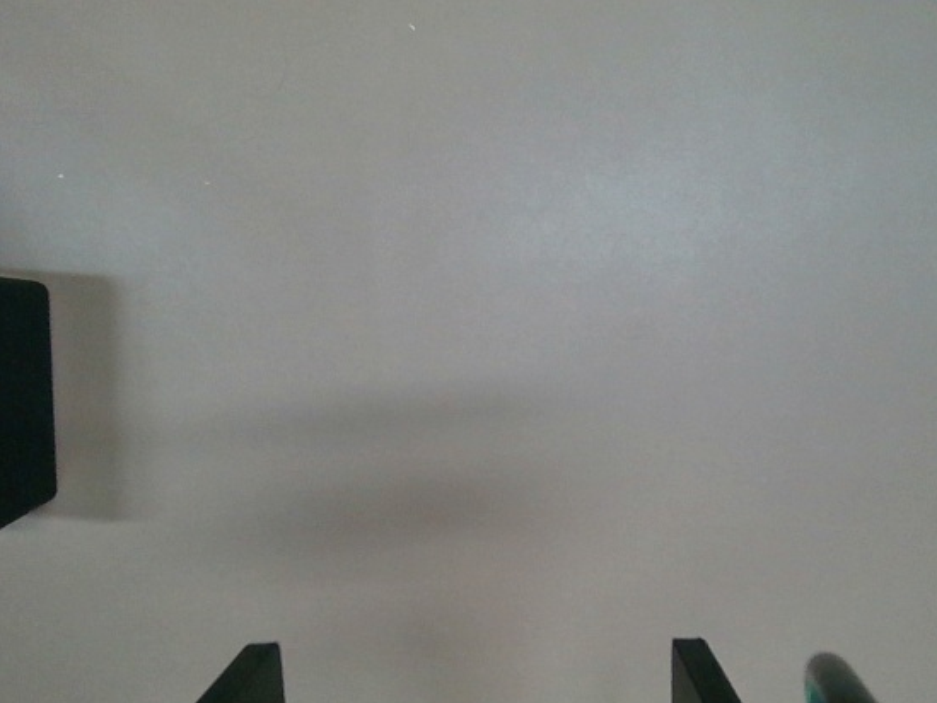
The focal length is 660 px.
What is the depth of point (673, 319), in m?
0.629
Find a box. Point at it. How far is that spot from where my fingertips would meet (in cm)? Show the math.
Where the fingertips would meet: at (477, 650), depth ≈ 16.4 cm
Box: at (9, 398), depth ≈ 58.4 cm
Ahead = object depth - fingertip depth = 58.4 - 16.4 = 42.0 cm
Right of the fingertips ≈ -44.6 cm
Down from the fingertips ≈ -7.1 cm
Total distance = √(ahead² + right² + down²) = √(42.0² + (-44.6)² + (-7.1)²) = 61.7 cm
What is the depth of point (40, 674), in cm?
71.5
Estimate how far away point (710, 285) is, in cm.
62.2
